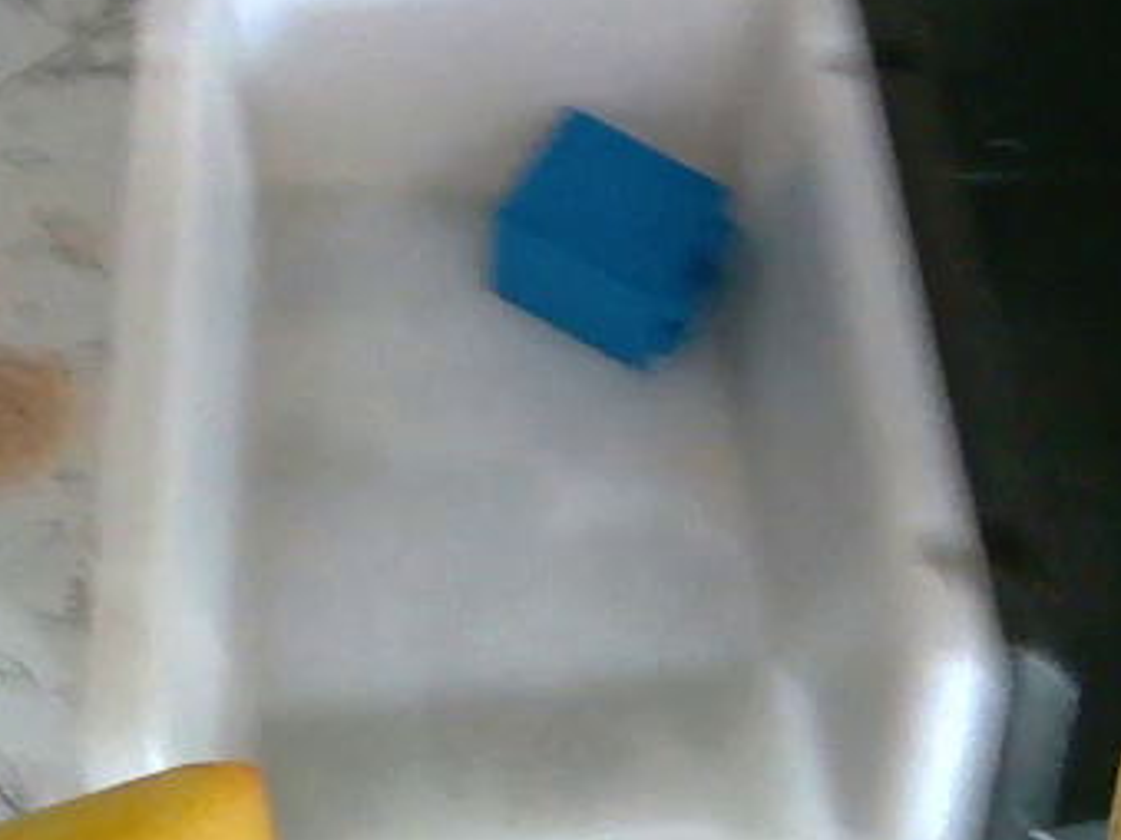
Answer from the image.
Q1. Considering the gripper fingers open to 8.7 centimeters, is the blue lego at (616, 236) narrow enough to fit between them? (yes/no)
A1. Yes.

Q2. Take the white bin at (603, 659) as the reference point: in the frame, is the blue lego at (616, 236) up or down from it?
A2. Up.

